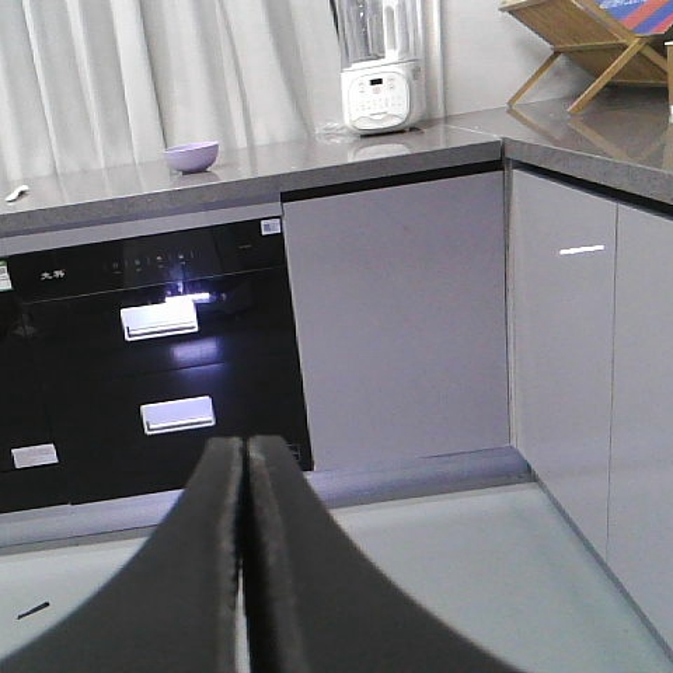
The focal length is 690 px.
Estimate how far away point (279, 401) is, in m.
1.600
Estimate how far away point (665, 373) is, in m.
0.950
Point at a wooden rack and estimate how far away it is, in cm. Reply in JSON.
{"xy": [583, 49], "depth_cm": 172.6}
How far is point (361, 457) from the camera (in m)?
1.656
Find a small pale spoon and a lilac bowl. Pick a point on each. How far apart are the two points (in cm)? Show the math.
Small pale spoon: pixel (17, 195), depth ≈ 163.7 cm
Lilac bowl: pixel (189, 156), depth ≈ 156.5 cm
Difference across the image ≈ 41.7 cm
Depth difference = 163.7 − 156.5 = 7.2 cm
Straight-line distance = √(difference across the image² + depth difference²) = √(41.7² + 7.2²) = 42.3 cm
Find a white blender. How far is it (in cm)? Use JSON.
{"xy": [380, 69], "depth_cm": 170.4}
